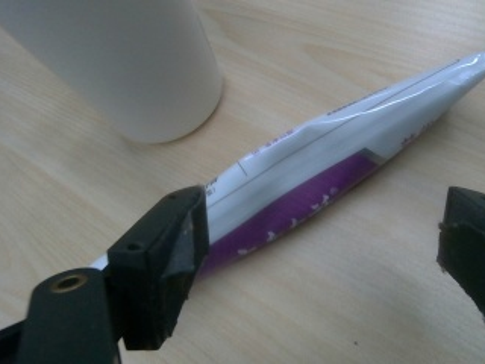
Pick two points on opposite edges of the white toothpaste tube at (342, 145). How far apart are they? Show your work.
Real size: about 3.4 cm
Edge pixels: (323, 114), (363, 178)
Size in pixels = sqrt((363 - 323)^2 + (178 - 114)^2) = 75 px
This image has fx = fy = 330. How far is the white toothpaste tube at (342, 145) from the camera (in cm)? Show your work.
Depth = focal length * real size / size in pixels = 330 * 3.4 / 75 = 15.0 cm
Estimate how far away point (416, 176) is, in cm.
16.0
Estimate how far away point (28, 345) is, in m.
0.05
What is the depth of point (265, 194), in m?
0.14
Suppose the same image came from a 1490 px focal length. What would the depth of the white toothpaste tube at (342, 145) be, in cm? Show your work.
Depth = focal length * real size / size in pixels = 1490 * 3.4 / 75 = 67.5 cm
